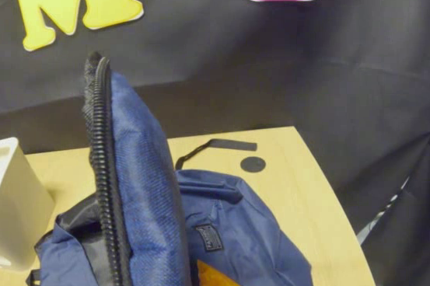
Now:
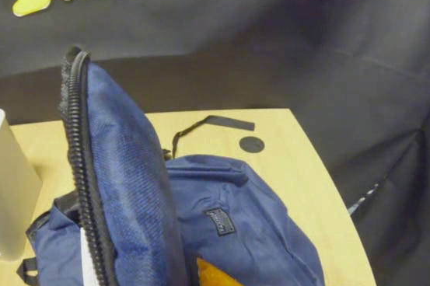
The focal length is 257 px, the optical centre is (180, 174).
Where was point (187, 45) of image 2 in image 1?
[183, 71]
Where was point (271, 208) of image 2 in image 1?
[262, 226]
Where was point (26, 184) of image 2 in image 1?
[39, 204]
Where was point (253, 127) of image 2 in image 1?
[256, 147]
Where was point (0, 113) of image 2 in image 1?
[14, 141]
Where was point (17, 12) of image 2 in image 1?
[27, 47]
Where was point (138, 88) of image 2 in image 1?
hidden
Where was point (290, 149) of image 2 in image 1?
[292, 166]
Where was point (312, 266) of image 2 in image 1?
[301, 284]
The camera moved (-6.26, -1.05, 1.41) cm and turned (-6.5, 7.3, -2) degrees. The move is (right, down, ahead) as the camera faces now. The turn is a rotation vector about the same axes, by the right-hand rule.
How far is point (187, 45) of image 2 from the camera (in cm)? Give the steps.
In image 1: (183, 71)
Lens distortion: too large to triangulate
Depth by eye: about 47.8 cm
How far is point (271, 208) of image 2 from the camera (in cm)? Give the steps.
In image 1: (262, 226)
Lens distortion: too large to triangulate
Depth by eye: about 35.3 cm
